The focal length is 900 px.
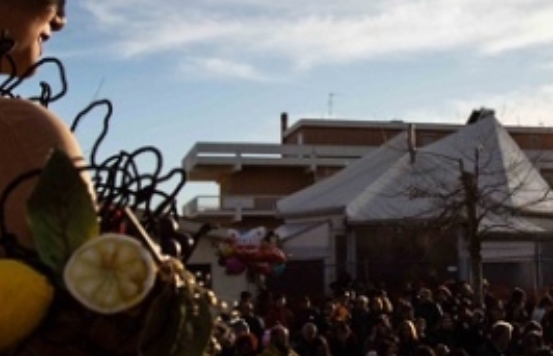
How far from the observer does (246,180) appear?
5226 cm

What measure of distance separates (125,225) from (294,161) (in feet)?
167

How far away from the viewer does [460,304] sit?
626 inches

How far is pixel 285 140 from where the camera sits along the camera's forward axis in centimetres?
6539

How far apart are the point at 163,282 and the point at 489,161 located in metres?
20.6

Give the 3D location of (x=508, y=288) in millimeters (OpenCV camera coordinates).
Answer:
(6292, 3021, 24174)

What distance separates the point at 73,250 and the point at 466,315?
13.2m

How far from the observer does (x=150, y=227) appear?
178 cm

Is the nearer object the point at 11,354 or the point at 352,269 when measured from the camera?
the point at 11,354

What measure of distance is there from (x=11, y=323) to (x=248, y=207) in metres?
46.3

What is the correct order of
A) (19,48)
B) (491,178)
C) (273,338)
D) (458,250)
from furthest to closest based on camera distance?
(458,250), (491,178), (273,338), (19,48)

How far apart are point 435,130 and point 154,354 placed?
55.0 meters

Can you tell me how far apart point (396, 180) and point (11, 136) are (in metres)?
21.9

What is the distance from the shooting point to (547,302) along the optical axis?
53.9ft

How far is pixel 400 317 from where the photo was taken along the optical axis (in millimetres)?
15052

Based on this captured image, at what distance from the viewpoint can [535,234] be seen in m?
21.5

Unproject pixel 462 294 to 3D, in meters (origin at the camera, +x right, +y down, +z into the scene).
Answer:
(3.83, 2.41, 18.45)

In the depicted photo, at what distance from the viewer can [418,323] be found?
14.7m

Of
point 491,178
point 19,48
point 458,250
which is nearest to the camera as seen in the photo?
point 19,48

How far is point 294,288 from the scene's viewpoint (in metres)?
25.6

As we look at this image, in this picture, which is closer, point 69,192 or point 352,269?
point 69,192

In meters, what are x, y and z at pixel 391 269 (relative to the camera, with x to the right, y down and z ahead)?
(3.11, 2.46, 24.24)

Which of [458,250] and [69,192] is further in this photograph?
[458,250]
